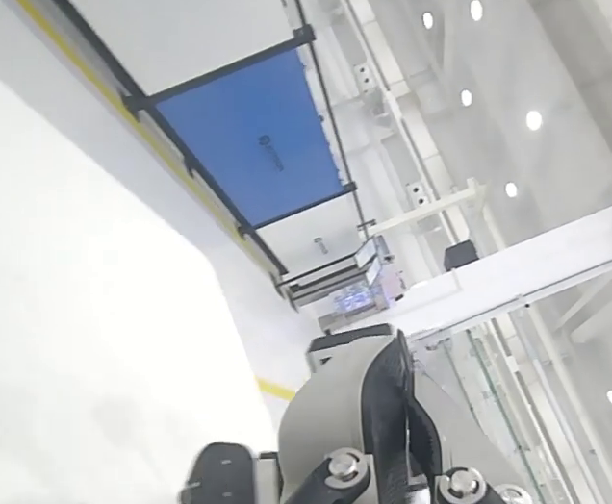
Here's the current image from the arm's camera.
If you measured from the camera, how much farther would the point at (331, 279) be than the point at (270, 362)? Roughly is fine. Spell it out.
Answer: one hundred twenty-eight centimetres
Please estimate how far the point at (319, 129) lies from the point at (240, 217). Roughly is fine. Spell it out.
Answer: ninety centimetres
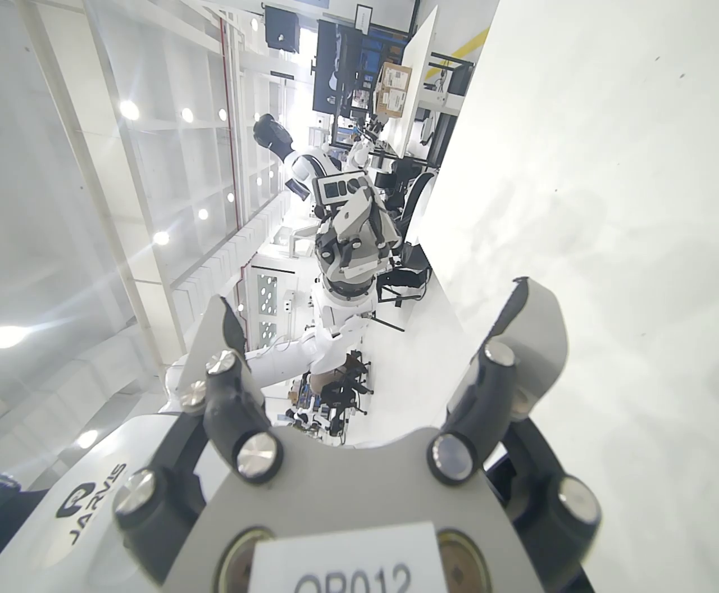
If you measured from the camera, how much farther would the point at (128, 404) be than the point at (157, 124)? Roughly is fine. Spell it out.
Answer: sixty-eight centimetres
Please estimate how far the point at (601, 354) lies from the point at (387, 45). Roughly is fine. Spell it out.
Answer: four hundred fifty-four centimetres
